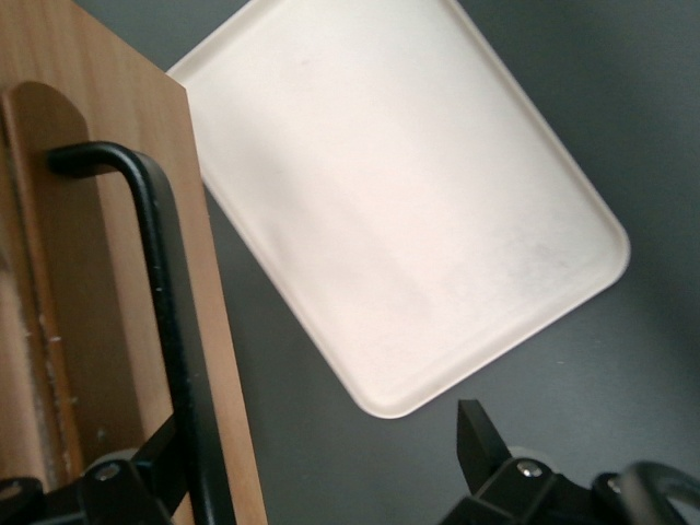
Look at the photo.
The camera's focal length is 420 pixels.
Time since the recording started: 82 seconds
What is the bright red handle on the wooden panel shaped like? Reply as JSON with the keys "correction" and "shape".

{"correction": "The handle is black, not bright red.", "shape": "a long bar with a curved bend at the end"}

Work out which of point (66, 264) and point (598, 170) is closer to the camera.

point (66, 264)

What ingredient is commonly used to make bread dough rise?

Yeast

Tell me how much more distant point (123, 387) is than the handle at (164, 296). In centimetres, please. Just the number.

2.3

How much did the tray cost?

I can't tell the tray's price from a photo.

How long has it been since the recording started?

It has been 82 seconds since the recording started.

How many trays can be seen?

There is one tray in view.

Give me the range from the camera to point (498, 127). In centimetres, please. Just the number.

36.0

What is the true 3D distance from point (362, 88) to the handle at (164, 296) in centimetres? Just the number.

30.9

